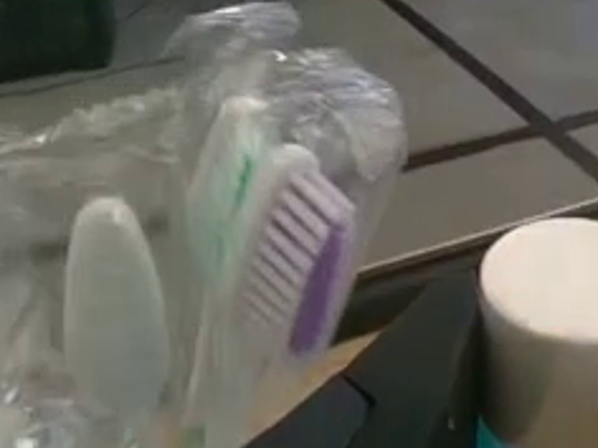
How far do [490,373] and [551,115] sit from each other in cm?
238.5

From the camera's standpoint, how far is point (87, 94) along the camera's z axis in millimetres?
2683

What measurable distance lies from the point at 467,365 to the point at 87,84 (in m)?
2.768

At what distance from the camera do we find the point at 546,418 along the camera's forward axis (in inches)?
3.48

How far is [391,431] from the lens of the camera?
65 millimetres

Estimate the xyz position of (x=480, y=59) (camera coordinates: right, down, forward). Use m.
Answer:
(0.602, -0.552, 2.680)

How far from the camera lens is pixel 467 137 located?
226.8cm

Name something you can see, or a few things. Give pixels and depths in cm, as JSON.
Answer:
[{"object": "white cap", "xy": [571, 310], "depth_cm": 8.5}]

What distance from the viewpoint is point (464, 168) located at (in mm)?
2140

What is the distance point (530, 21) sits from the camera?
2.930 metres

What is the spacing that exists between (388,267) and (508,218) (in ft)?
5.276

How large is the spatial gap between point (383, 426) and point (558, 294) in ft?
0.105

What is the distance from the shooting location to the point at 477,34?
9.413ft

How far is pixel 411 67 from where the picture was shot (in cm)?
268.6

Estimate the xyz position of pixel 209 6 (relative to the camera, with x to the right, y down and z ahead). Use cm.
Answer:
(-33.2, -83.2, 321.8)
